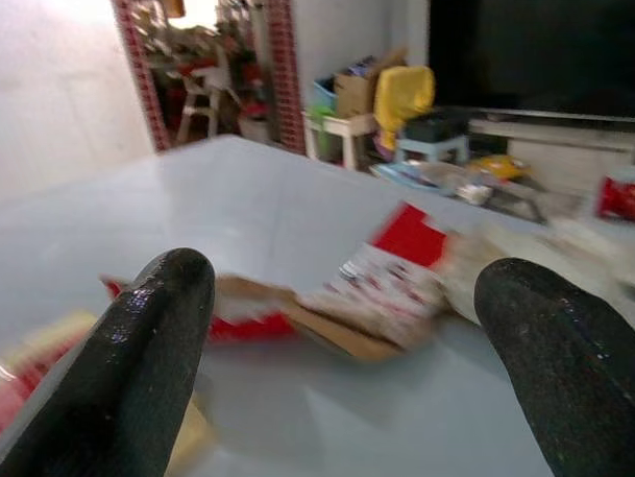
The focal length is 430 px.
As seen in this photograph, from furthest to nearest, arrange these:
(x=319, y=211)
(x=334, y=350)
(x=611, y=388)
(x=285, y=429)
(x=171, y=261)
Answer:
1. (x=319, y=211)
2. (x=334, y=350)
3. (x=285, y=429)
4. (x=171, y=261)
5. (x=611, y=388)

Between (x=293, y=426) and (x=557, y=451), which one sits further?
(x=293, y=426)

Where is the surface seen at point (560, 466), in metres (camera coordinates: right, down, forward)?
(0.042, 0.040, 0.074)

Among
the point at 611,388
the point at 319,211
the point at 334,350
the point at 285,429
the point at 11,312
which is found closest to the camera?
the point at 611,388

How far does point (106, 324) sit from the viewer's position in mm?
68

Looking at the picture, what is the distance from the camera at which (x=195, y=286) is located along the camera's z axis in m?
0.086

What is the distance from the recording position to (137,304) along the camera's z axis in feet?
0.238

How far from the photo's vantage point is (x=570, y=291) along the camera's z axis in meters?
0.076

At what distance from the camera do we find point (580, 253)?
0.262 m

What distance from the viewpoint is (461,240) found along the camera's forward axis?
0.271 meters

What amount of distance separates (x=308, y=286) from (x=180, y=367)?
0.841 feet

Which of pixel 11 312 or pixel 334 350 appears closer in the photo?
pixel 334 350

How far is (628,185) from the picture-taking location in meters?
0.896

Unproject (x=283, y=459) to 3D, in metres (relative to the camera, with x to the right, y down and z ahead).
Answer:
(-0.017, 0.106, 0.202)

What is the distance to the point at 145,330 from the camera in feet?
0.220

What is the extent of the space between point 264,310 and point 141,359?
0.676 ft

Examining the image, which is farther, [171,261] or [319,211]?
[319,211]

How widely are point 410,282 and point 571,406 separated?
233 millimetres

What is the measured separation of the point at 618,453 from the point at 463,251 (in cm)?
20.8

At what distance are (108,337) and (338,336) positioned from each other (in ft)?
0.650

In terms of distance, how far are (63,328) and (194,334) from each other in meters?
0.278

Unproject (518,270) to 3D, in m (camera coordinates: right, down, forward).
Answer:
(0.042, 0.007, 0.088)

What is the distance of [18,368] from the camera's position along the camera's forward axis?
10.52 inches
